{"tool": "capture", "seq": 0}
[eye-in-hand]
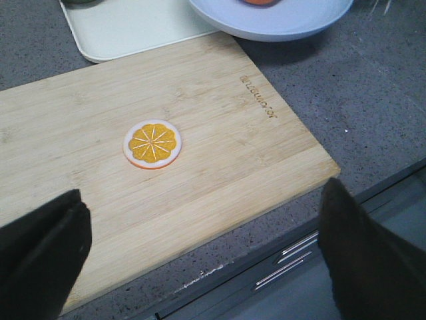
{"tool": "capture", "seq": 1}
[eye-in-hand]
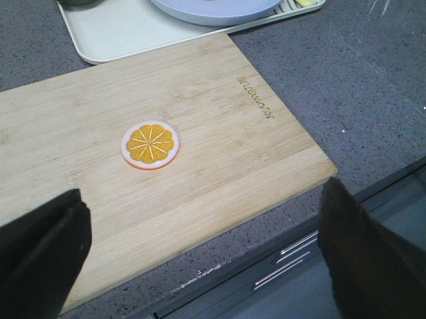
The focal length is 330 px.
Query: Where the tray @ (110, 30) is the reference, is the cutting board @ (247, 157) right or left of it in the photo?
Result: Right
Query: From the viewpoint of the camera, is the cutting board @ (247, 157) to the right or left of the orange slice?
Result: Right
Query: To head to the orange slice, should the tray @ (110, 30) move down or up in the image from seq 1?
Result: Down
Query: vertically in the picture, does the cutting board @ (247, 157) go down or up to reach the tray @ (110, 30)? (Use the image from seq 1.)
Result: Up
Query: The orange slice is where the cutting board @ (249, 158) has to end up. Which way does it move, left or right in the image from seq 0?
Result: Left
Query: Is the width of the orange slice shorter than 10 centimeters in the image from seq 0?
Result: Yes
